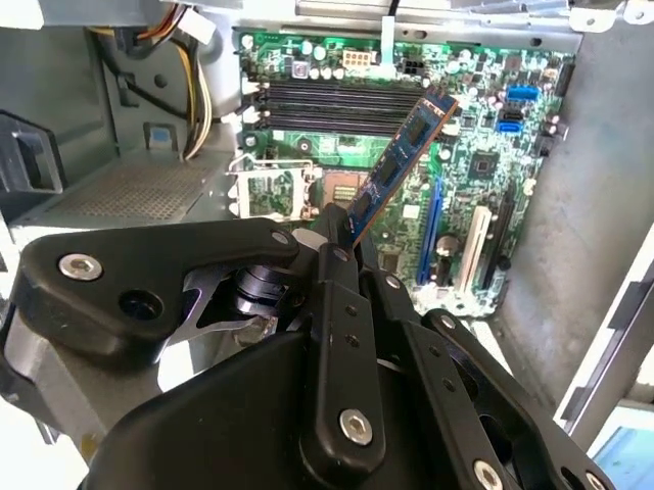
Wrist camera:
deeper object, the spot at (x=435, y=424) vs the spot at (x=324, y=215):
The spot at (x=324, y=215).
measured depth of the spot at (x=18, y=337):
2.7 inches.
depth of the spot at (x=328, y=328):
3.2 inches.
depth at the spot at (x=171, y=209):
9.3 inches.
the spot at (x=152, y=218) compared to the spot at (x=332, y=32), nearer:
The spot at (x=152, y=218).
